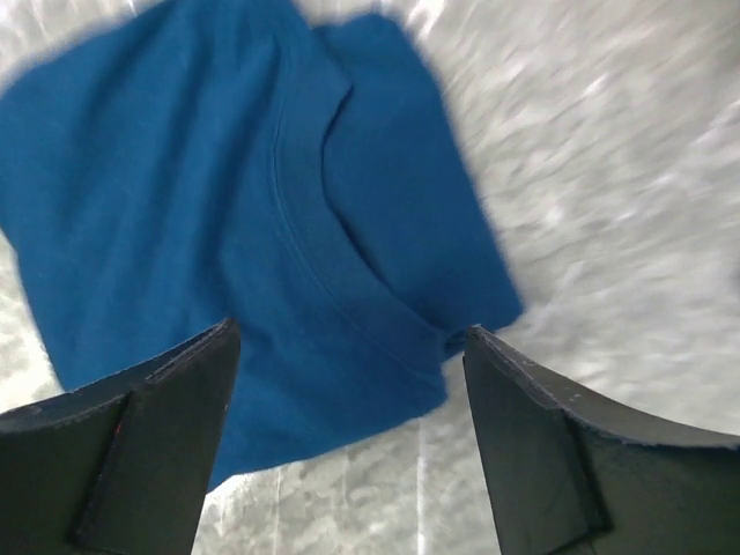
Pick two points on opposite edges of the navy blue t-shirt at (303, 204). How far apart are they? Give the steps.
Real span ≈ 21.8 cm
Endpoints: (32, 310), (455, 146)
Span in pixels = √((455 − 32)² + (310 − 146)²) = 454 px
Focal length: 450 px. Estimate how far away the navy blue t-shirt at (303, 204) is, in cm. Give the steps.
Distance = focal length × real span / span in pixels = 450 × 21.8 / 454 = 21.6 cm
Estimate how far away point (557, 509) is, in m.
0.08
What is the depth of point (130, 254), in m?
0.20
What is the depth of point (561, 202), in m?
0.25
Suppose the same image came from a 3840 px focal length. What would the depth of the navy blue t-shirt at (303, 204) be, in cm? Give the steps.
Distance = focal length × real span / span in pixels = 3840 × 21.8 / 454 = 184.4 cm
